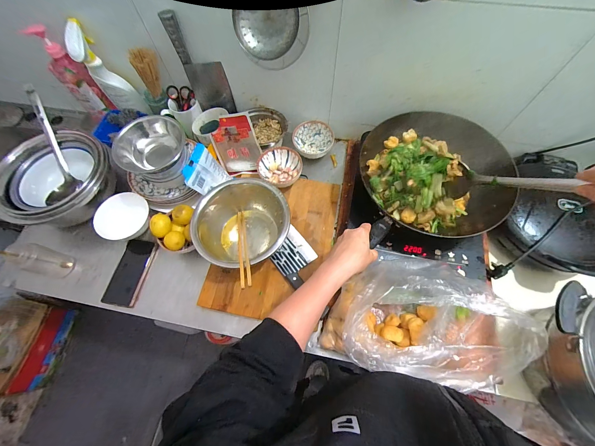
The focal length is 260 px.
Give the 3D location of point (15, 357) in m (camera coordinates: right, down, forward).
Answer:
(-1.160, 0.554, 1.062)

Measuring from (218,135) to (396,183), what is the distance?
0.446 m

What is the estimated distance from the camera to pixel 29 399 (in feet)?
3.943

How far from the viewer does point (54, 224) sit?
665mm

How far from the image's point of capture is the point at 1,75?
0.763 m

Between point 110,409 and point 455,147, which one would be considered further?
point 110,409

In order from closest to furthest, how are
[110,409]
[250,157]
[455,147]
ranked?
[455,147] → [250,157] → [110,409]

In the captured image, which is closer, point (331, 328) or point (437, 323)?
point (437, 323)

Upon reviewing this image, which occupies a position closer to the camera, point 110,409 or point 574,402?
point 574,402

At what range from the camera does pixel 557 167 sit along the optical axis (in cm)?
64.7

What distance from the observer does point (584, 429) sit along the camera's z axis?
437 millimetres

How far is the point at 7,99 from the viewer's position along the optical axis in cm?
78.4

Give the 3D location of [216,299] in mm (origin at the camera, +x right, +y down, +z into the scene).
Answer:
(-185, 174, 589)

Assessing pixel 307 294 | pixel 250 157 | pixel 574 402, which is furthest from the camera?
pixel 250 157

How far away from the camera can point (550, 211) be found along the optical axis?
0.591 m

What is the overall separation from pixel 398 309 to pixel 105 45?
0.941 m

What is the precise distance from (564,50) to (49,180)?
119.4 cm

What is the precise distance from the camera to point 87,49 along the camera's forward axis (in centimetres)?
61.2

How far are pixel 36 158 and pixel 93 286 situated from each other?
0.365m

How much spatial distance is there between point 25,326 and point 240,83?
1301 mm

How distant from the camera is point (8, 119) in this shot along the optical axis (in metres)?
0.865

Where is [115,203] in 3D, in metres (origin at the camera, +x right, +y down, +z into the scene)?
(-0.444, -0.047, 0.632)

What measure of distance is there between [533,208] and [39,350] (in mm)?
1868
